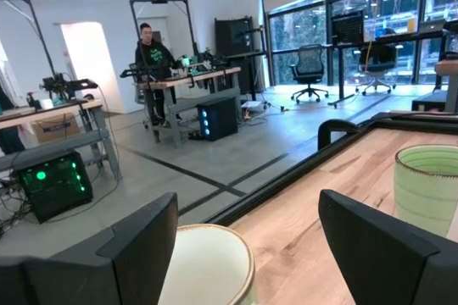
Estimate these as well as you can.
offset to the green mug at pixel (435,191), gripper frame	Right by 20.5 cm, then down by 7.2 cm, then forward by 15.0 cm
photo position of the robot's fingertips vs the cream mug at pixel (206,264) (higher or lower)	Higher
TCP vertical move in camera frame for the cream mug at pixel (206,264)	Down
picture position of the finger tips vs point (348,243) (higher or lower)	Higher
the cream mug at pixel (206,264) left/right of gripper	Left
